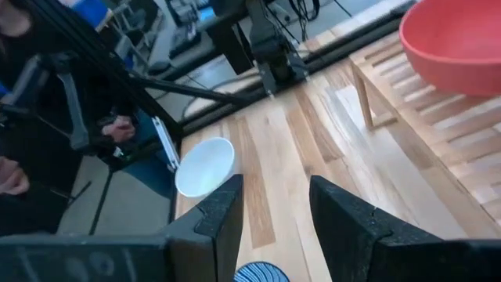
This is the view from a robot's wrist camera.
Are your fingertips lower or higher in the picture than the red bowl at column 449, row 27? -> lower
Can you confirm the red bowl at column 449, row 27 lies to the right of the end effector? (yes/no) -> yes
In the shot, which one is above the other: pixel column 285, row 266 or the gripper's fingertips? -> the gripper's fingertips
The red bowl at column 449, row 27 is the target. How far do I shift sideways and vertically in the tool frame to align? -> right: 22.1 cm / up: 7.8 cm
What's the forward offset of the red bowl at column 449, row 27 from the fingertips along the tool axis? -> approximately 23.0 cm
